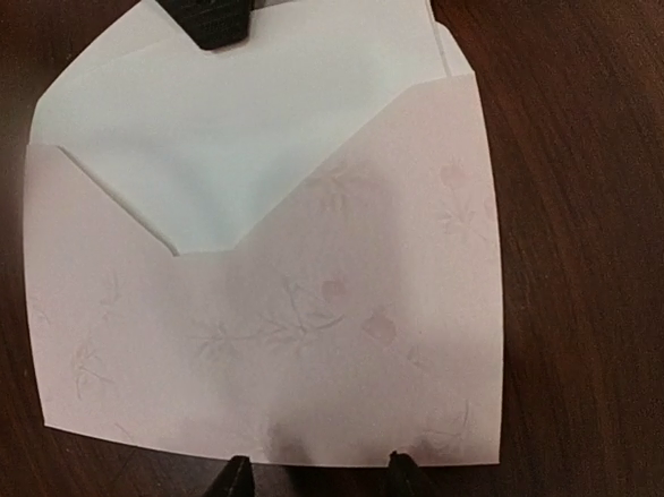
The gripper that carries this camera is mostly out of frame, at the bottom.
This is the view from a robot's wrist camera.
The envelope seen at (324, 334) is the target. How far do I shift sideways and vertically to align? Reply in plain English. Adjust 0.0 inches right and 1.1 inches up.
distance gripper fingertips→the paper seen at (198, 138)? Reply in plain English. approx 4.0 inches
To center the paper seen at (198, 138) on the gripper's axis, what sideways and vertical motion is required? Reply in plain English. The gripper should go 1.5 inches left and 3.1 inches up.
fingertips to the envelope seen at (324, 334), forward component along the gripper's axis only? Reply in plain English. Roughly 1.0 inches ahead of the tips.
